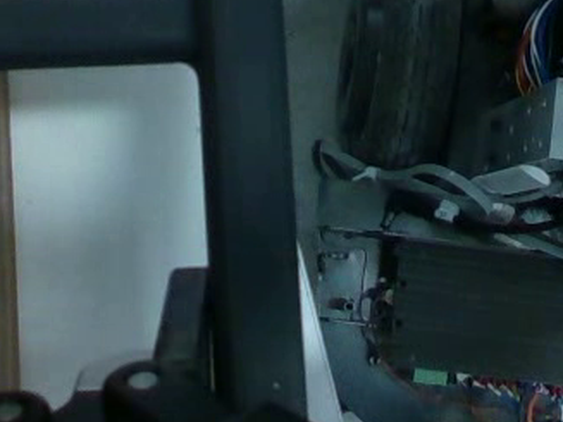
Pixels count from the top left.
The point at <178, 190> has a depth from the camera of twenty-four centimetres.
Between the point at <173, 6> and the point at <334, 409>, the one closer to the camera is the point at <173, 6>.
From the look of it, the point at <173, 238> is twenty-four centimetres from the camera.
The point at <126, 295> sits twenty-four centimetres from the camera.
The distance from the camera to the point at <314, 57> comes out to seventy-five centimetres.
Measured from the camera, the point at <231, 300> is sixteen centimetres away.
